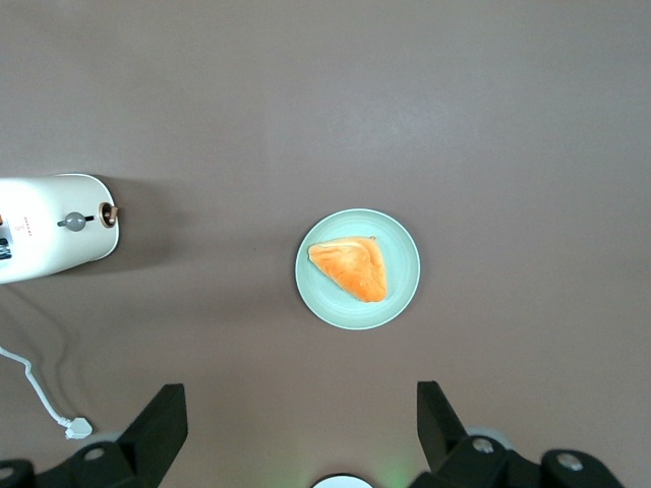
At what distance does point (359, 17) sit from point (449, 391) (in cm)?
63.6

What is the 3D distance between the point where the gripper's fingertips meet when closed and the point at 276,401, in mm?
586

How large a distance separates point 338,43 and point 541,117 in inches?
13.36

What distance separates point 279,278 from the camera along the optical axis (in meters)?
0.651

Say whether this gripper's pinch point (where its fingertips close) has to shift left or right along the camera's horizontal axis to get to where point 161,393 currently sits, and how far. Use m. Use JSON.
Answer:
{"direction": "left", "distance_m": 0.049}

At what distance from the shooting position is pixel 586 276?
2.173 ft

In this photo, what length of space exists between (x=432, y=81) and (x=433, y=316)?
38.1 centimetres

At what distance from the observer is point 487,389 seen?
69.5 cm

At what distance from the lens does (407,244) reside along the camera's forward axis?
24.87 inches

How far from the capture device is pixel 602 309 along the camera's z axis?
67.4cm

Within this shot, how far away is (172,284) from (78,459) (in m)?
0.594

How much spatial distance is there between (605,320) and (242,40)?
2.496 feet

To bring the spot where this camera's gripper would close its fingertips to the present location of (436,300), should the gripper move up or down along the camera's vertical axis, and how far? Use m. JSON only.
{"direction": "down", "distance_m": 0.041}

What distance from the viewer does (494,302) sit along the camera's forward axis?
667mm

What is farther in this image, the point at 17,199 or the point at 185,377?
the point at 185,377

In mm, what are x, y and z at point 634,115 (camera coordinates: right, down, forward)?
(484, -206, 617)

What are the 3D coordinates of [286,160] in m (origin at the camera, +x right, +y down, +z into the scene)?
(-0.069, -0.134, 0.618)

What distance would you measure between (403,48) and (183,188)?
40.5 cm

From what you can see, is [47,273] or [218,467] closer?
[47,273]

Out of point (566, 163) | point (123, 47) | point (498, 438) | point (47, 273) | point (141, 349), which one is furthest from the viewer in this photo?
point (498, 438)

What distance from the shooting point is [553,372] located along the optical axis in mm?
693

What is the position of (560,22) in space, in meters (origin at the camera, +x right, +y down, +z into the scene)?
(0.352, -0.339, 0.591)

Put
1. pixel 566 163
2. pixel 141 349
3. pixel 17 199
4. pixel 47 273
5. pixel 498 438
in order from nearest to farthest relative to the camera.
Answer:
pixel 17 199, pixel 47 273, pixel 566 163, pixel 141 349, pixel 498 438

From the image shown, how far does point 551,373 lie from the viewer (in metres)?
0.693

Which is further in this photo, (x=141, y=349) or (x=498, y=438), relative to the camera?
(x=498, y=438)

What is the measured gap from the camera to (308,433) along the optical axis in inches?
27.68

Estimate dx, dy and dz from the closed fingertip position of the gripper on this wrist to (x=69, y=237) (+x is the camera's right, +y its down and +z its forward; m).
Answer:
(-0.325, -0.063, 0.345)
